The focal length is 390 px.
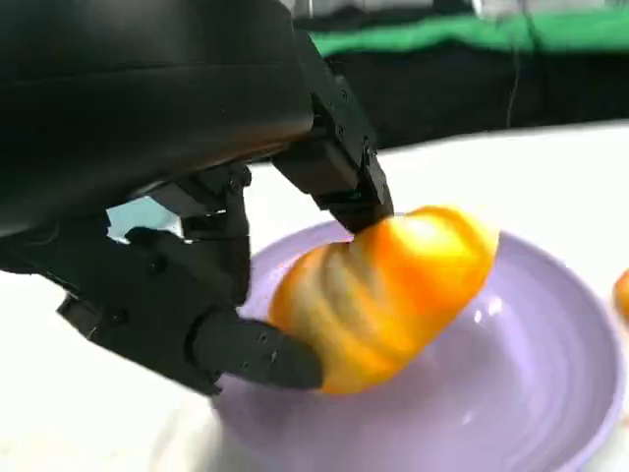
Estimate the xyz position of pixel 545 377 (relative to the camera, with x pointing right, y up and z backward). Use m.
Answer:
(0.108, -0.067, -0.184)

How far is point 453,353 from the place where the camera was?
20.4 cm

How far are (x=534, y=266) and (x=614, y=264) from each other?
64 mm

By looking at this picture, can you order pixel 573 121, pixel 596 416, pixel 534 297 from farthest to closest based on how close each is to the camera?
pixel 573 121 → pixel 534 297 → pixel 596 416

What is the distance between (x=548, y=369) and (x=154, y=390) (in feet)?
0.665

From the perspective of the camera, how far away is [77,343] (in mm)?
246

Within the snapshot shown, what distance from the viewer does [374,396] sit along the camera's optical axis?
0.189 metres

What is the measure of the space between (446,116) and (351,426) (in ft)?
1.660

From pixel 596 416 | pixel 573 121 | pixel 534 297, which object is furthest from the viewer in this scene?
pixel 573 121

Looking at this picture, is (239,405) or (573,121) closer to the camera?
(239,405)

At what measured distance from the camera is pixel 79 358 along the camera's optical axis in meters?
0.235

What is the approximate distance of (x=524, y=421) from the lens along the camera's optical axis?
168 millimetres

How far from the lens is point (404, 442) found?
0.166 m

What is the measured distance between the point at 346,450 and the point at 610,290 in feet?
0.612

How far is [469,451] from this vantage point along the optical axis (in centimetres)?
15.9

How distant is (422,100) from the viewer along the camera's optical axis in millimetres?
576

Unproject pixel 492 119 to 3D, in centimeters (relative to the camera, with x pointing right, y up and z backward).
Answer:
(25.2, 17.3, -56.1)

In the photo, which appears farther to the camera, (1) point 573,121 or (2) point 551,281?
(1) point 573,121

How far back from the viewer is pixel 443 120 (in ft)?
1.874

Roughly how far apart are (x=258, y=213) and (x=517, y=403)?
27.4 centimetres

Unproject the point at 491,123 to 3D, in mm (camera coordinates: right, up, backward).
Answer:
(251, 167, -562)

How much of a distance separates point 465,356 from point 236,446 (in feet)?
0.399
